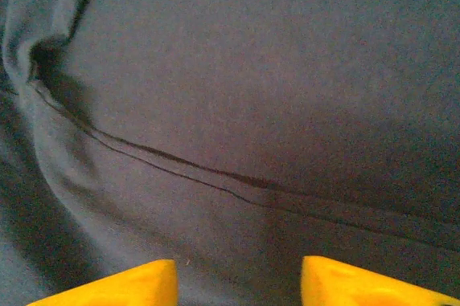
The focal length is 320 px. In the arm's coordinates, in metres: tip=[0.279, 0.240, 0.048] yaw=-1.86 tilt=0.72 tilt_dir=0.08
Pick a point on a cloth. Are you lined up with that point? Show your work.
Cloth: at (234, 120)
Spot straight below the gripper: (264, 260)
Offset right in the image ≈ -0.012 m
Offset up in the image ≈ 0.060 m
Image right, in the arm's axes = (cos(yaw), sin(yaw)) = (cos(-1.86), sin(-1.86)) = (-0.285, -0.958)
Image up, in the arm's axes = (-sin(yaw), cos(yaw)) = (0.958, -0.285)
Move = offset right × image right + offset up × image up = -0.012 × (-0.285, -0.958) + 0.060 × (0.958, -0.285) = (0.061, -0.006) m
New position = tip + move = (0.279, 0.240) + (0.061, -0.006) = (0.340, 0.234) m
Distance to move = √(0.061² + (-0.006)²) = 0.061 m
Lined up (within 0.02 m)? 0.061 ≥ 0.02, so no
